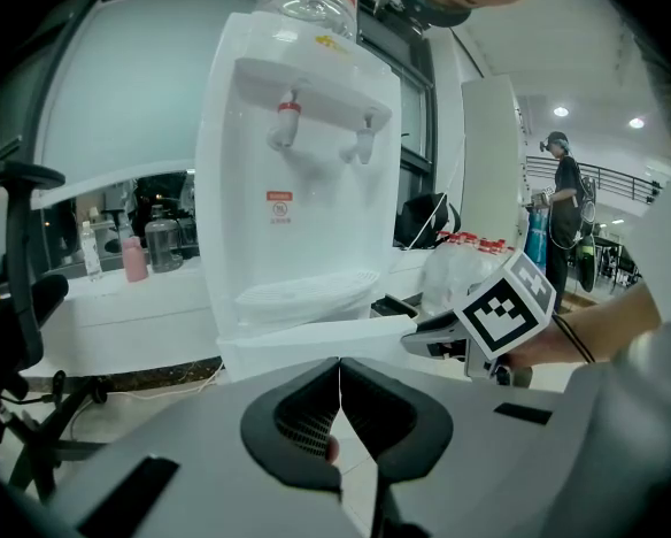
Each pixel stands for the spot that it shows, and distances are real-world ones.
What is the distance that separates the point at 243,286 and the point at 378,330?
0.191m

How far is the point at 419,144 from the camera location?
1202 mm

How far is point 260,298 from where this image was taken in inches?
7.77

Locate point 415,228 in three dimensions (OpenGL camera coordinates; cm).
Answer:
(51.7, 26.6, -105.5)

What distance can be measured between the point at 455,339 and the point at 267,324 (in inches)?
9.00

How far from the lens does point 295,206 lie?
22.3 cm

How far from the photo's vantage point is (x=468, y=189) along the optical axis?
1.062 metres

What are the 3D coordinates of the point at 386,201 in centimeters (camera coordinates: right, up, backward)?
(8.5, 11.2, -27.3)

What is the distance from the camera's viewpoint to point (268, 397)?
62 millimetres

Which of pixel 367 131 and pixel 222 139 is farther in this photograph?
pixel 367 131

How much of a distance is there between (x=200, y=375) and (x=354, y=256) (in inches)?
25.87

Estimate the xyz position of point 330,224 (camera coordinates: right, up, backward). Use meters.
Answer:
(-0.008, 0.067, -0.258)

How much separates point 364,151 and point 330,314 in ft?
0.781

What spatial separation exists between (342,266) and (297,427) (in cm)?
24.3

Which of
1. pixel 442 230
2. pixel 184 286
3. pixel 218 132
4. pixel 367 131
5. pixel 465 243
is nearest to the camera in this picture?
pixel 218 132

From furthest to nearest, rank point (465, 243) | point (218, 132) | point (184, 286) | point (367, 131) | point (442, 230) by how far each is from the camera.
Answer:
point (442, 230), point (465, 243), point (184, 286), point (367, 131), point (218, 132)

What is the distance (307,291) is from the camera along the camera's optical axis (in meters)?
0.224

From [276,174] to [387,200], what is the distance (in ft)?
0.582

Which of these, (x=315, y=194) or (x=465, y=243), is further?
(x=465, y=243)

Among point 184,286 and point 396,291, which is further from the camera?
point 396,291

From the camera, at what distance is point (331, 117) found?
0.672 feet

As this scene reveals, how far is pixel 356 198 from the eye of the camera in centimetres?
26.8

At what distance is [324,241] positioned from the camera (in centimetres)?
26.0
